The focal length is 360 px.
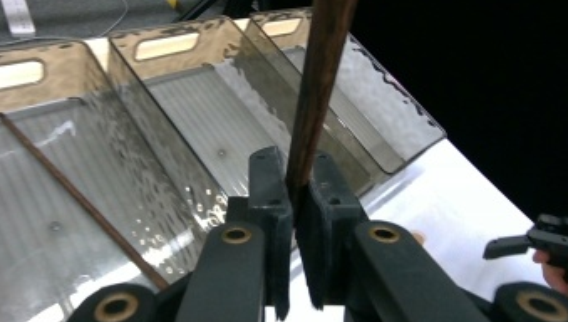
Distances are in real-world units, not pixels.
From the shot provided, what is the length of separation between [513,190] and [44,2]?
1.712 metres

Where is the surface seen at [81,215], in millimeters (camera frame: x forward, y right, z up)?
(299, -173, -47)

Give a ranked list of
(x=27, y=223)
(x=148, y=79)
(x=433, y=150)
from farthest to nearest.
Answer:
1. (x=433, y=150)
2. (x=148, y=79)
3. (x=27, y=223)

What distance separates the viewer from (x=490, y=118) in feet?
3.675

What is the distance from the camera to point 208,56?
0.464m

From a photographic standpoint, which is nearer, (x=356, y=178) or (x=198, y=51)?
(x=356, y=178)

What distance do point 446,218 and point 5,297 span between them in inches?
19.45

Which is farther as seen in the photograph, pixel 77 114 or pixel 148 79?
pixel 148 79

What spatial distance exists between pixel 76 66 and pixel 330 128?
26.5cm

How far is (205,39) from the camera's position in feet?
1.420

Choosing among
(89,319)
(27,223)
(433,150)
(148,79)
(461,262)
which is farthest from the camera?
(433,150)

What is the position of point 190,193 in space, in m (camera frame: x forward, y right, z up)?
(0.328, -0.086, -0.030)

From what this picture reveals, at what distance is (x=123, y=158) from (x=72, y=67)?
0.099 m

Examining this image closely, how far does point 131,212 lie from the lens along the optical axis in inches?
12.59

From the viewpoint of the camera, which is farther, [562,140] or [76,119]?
[562,140]

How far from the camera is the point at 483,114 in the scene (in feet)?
3.701

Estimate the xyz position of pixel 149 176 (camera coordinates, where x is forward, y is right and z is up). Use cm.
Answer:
(29.9, -11.3, -1.3)

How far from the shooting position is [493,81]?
108.0 cm

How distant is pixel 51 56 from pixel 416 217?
450 mm

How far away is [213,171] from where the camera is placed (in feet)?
1.266

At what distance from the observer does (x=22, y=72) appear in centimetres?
29.7

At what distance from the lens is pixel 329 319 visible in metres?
0.352

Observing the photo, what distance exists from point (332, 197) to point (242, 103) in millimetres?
391
